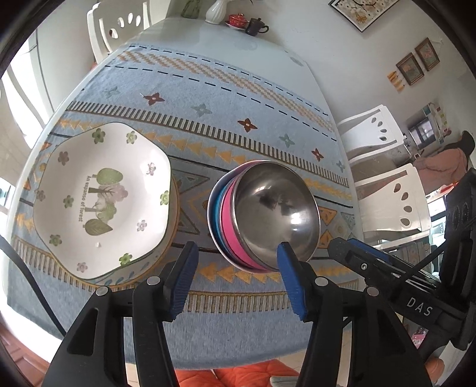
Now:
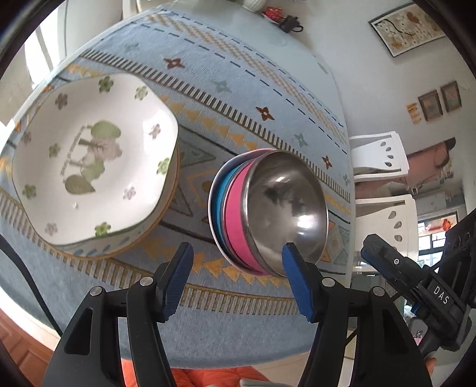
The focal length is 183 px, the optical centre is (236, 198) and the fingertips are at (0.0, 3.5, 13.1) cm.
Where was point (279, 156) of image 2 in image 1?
[260, 166]
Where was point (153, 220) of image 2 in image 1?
[166, 244]
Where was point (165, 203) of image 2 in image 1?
[173, 227]
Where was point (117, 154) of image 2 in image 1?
[124, 195]
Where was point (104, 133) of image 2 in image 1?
[109, 179]
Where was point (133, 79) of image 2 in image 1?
[121, 126]
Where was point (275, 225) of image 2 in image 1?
[271, 226]
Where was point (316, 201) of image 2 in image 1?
[303, 199]
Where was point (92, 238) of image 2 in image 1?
[118, 268]
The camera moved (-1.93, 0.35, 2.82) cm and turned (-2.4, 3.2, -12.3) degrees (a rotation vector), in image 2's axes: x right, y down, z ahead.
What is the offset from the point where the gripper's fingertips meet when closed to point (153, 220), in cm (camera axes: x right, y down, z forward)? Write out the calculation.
Match in image 1: (166, 244)
Lens distortion: small
Corrected for the turn = (166, 244) rotated by (2.4, -3.2, 12.3) degrees = (147, 220)
Disparity in x = 147 - 153 = -6 px, too small to triangulate
Depth ≈ 15.9 cm
Right of the camera ≈ -7.7 cm
Down from the camera ≈ 2.1 cm
Offset = (right, down, depth) - fingertips = (-7.7, 2.1, 15.9) - (0.0, 3.5, 13.1) = (-7.7, -1.4, 2.8) cm
Between the fingers? no
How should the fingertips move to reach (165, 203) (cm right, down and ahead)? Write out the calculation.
Match in image 1: (173, 227)
Lens distortion: small
Corrected for the turn = (173, 227) rotated by (2.4, -3.2, 12.3) degrees = (158, 204)
Disparity in x = 158 - 165 = -7 px, too small to triangulate
Depth ≈ 17.0 cm
Right of the camera ≈ -6.9 cm
Down from the camera ≈ 0.4 cm
Offset = (right, down, depth) - fingertips = (-6.9, 0.4, 17.0) - (0.0, 3.5, 13.1) = (-6.9, -3.1, 3.9) cm
Between the fingers? no
